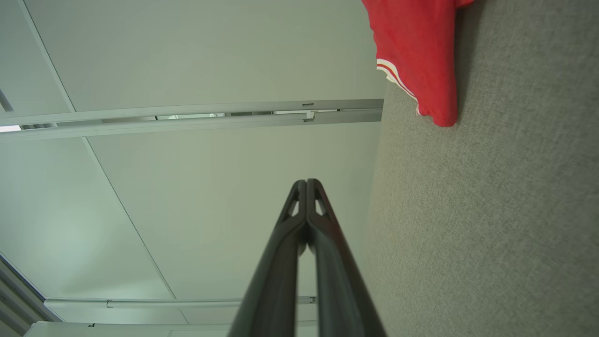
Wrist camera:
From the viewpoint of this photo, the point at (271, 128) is 46.5 centimetres away.
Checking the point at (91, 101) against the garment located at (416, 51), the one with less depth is the garment located at (416, 51).
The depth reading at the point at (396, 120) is 25.3 centimetres.
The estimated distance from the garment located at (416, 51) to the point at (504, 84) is 6.2 centimetres.
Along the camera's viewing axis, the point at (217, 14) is 37.9 centimetres out.
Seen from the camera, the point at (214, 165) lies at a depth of 50.1 centimetres.
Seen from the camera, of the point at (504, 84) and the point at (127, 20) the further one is the point at (127, 20).
